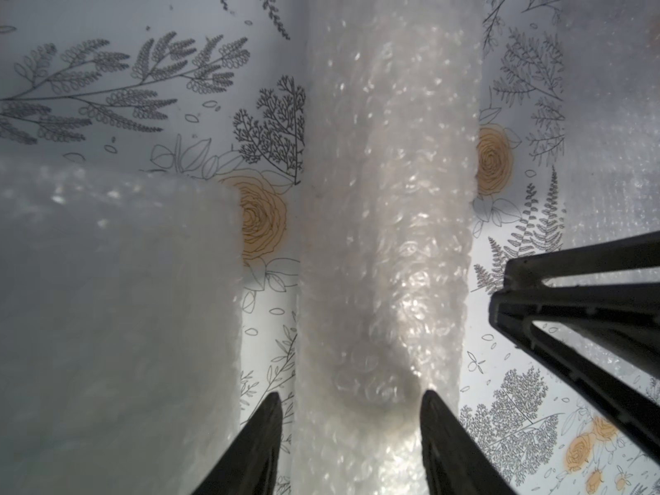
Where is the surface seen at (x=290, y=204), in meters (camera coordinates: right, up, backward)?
(-0.019, 0.021, -0.143)

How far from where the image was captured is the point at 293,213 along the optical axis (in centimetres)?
14.3

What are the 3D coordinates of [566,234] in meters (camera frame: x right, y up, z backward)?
(0.170, 0.009, -0.188)

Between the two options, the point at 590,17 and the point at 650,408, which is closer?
the point at 650,408

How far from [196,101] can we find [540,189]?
0.210m

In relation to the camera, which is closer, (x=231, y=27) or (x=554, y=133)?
(x=231, y=27)

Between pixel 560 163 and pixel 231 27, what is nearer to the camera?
pixel 231 27

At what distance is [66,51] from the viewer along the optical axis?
116mm

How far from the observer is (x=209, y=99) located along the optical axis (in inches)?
5.09

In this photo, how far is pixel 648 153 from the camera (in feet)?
0.654

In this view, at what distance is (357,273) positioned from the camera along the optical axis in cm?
9.9

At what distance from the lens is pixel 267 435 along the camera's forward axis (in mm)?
79

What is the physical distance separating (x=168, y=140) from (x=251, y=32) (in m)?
0.060

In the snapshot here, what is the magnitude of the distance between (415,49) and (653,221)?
10.54 inches

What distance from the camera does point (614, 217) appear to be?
19.7cm

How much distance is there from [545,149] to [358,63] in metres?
0.161

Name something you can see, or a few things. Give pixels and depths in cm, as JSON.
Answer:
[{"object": "roll", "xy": [384, 214], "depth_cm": 9.6}]

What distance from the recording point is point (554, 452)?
210 mm
